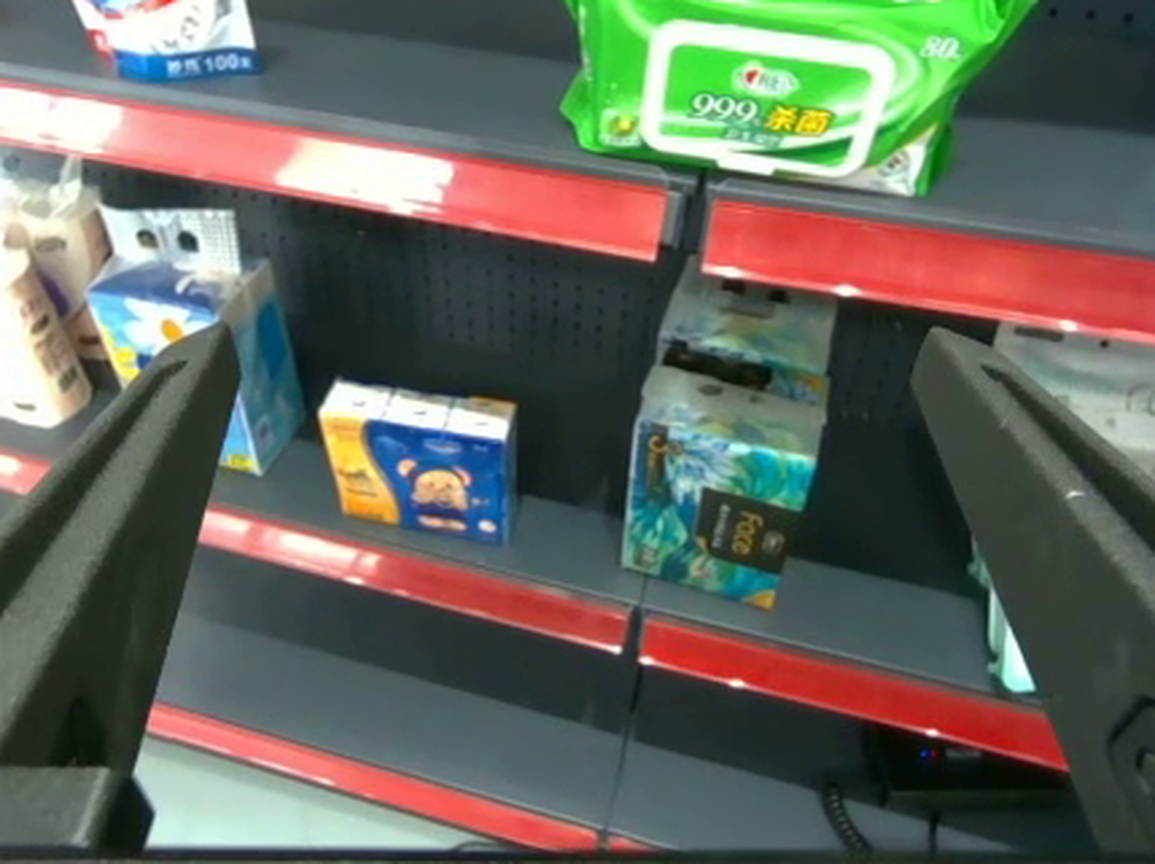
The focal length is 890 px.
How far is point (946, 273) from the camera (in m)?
0.452
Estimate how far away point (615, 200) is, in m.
0.483
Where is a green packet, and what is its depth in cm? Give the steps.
Pixel: (782, 60)
Endpoints: (580, 40), (971, 79)
Size in the image = √((971 - 580)² + (79 - 40)²) = 393 px
Actual size ≈ 18.9 cm
Distance = focal length × actual size / size in the image = 890 × 18.9 / 393 = 42.8 cm
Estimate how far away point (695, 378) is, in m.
0.644
